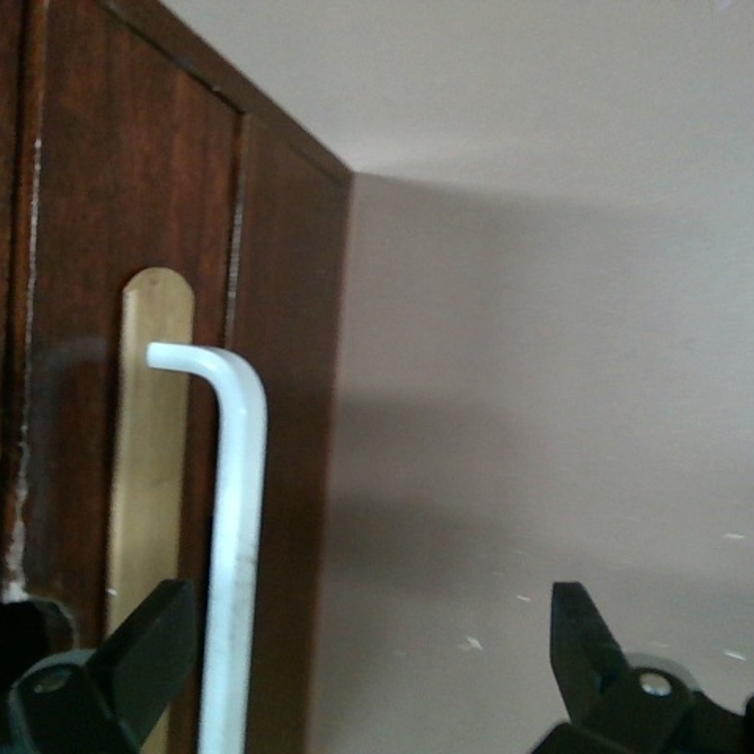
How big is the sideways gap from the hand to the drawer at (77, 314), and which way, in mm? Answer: I'd say 69 mm to the left.
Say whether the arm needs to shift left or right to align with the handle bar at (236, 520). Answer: My answer: left.
